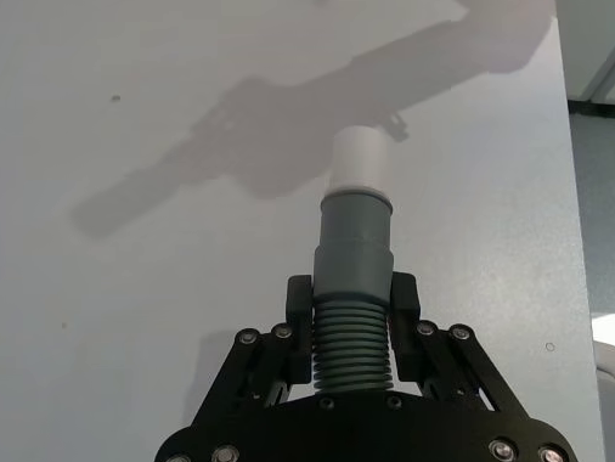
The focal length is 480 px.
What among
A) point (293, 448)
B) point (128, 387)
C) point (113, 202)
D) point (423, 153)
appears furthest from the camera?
point (423, 153)

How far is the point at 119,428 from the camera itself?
206mm

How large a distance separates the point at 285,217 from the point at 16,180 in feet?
0.483

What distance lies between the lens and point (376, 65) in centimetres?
35.2

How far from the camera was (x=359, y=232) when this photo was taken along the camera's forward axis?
0.167 meters

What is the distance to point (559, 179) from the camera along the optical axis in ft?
0.984

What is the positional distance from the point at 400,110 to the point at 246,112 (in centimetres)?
10.5

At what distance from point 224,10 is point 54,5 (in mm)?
120

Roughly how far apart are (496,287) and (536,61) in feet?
0.638

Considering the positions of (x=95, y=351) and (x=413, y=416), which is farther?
(x=95, y=351)

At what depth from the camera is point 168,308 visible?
23.9 cm

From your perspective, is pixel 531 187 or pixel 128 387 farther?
pixel 531 187

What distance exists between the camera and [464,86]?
13.37 inches

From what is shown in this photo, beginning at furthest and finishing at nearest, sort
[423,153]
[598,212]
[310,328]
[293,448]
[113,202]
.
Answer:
[598,212] > [423,153] > [113,202] > [310,328] > [293,448]

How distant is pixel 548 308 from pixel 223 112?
23.3 cm

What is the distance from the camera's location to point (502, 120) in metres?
0.324

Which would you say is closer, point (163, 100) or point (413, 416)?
point (413, 416)

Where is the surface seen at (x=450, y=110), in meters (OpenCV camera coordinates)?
(0.100, -0.084, 0.329)

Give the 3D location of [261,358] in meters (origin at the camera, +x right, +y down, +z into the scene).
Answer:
(-0.013, 0.037, 0.140)

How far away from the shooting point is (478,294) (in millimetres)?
262

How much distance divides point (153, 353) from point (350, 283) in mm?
116

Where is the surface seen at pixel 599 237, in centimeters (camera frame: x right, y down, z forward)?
(73.4, 1.7, 115.5)

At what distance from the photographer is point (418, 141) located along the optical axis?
12.40 inches
